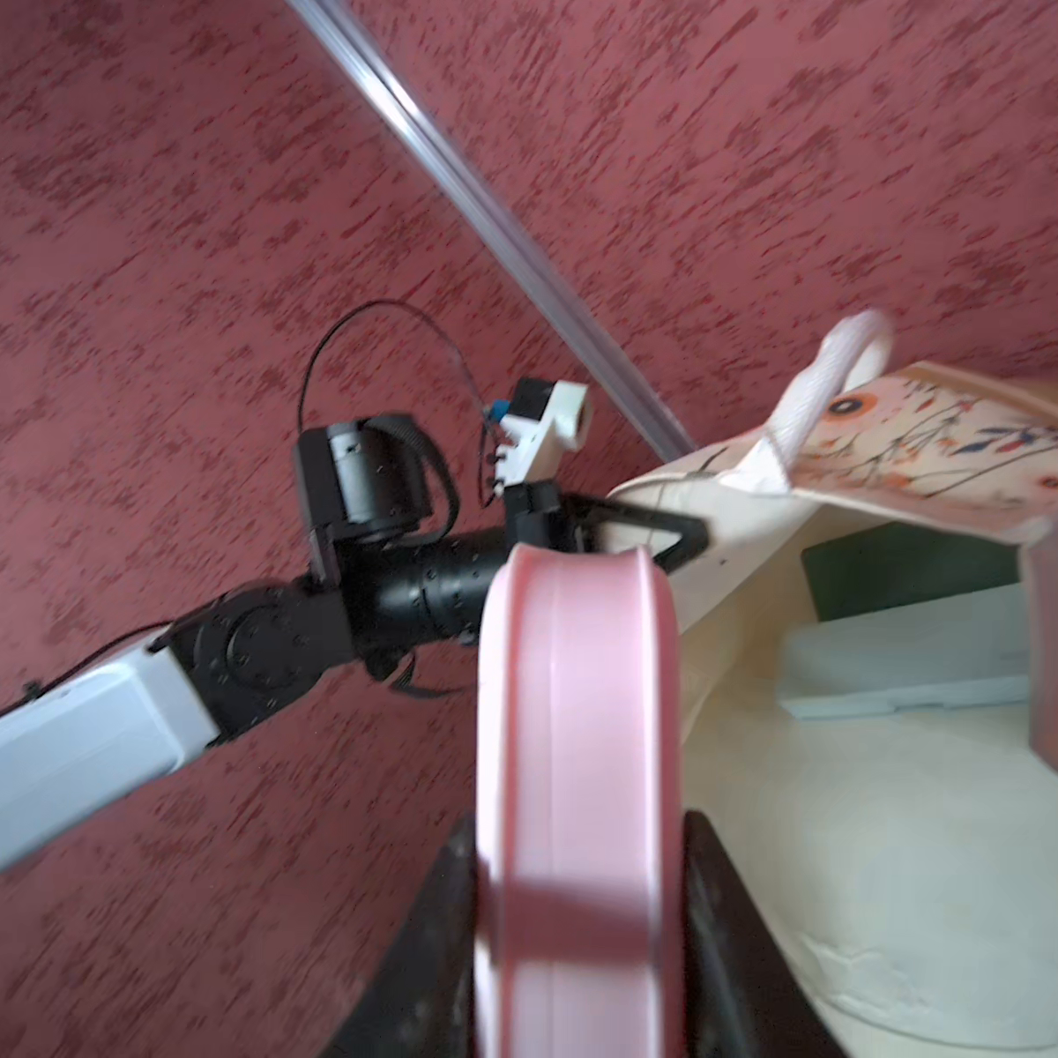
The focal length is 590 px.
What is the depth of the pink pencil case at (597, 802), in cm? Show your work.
True span ~ 2.7 cm
Endpoints: (476, 802), (680, 802)
Apparent span = 680 - 476 = 204 px
Depth = focal length * true span / apparent span = 590 * 2.7 / 204 = 7.8 cm
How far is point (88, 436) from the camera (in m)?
0.548
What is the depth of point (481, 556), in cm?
32.4
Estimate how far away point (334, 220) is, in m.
0.674
